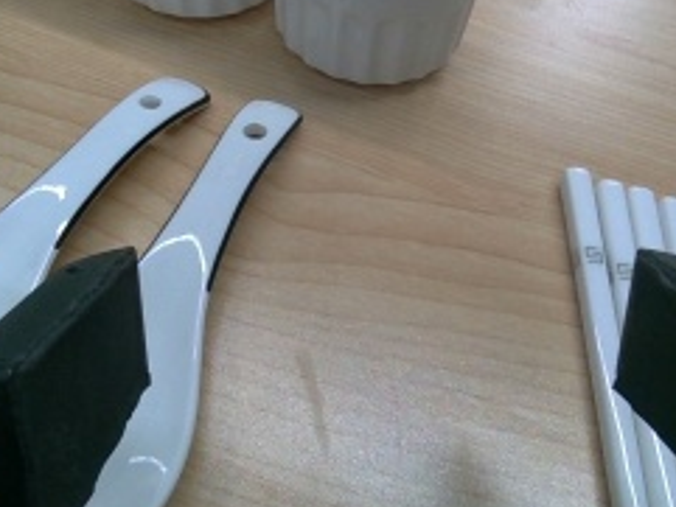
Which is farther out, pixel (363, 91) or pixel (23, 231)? Pixel (363, 91).
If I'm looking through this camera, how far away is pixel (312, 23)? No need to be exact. 18 centimeters.
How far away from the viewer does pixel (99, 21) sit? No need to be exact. 20 centimeters.
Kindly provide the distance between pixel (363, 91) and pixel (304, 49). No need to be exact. 2 centimeters.
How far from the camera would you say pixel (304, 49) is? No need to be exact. 19 centimeters.
